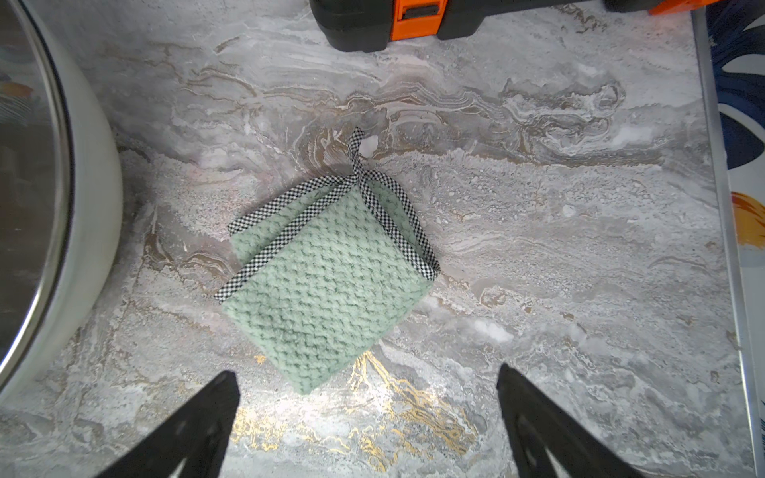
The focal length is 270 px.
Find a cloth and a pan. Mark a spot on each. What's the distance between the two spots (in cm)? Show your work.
Cloth: pixel (326, 281), depth ≈ 20.8 cm
Pan: pixel (94, 187), depth ≈ 16.4 cm
Offset in the image plane ≈ 14.8 cm
Depth offset = 20.8 − 16.4 = 4.4 cm
Straight-line distance = √(offset in the image plane² + depth offset²) = √(14.8² + 4.4²) = 15.4 cm
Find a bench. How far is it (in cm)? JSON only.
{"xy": [538, 248], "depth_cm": 22.5}
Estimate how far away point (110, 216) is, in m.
0.18
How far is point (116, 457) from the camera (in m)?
0.21
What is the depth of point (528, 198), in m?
0.23
